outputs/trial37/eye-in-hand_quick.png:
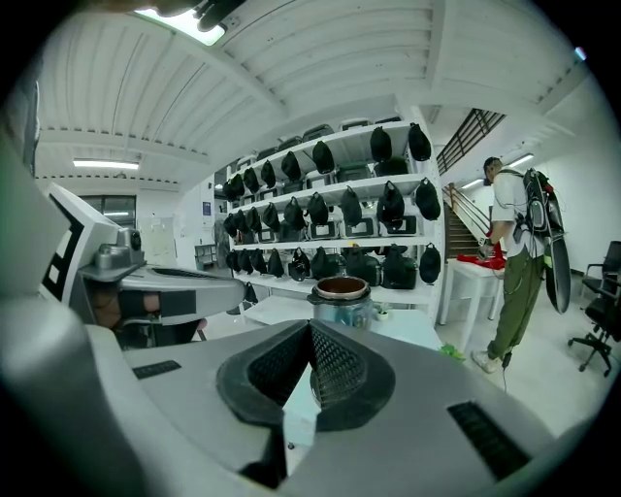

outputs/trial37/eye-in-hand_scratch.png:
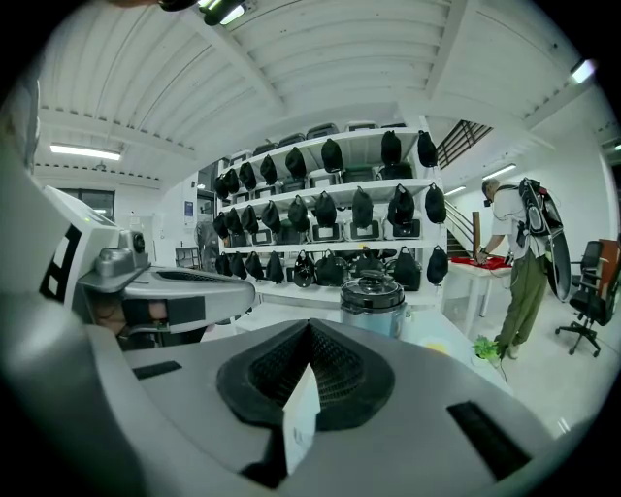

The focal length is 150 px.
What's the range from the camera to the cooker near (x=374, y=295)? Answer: 0.46 meters
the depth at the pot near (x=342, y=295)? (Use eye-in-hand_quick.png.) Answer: 0.51 meters
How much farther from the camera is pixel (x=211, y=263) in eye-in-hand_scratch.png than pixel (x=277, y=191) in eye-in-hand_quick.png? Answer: 0.28 meters
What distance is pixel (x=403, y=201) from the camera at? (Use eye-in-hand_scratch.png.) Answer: 0.81 meters
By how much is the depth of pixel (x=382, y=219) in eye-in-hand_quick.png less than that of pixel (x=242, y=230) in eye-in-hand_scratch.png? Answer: 0.47 meters
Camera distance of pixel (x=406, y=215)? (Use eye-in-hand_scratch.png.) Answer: 0.82 meters
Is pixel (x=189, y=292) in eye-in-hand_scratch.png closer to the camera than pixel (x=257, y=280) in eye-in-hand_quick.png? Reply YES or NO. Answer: YES
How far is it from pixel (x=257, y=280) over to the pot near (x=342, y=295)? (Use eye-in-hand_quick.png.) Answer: 1.21 meters
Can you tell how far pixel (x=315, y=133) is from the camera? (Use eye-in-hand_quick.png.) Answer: 1.14 meters
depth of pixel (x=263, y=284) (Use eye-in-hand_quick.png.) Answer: 1.46 meters
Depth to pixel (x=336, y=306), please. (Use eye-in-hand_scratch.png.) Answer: 1.73 meters
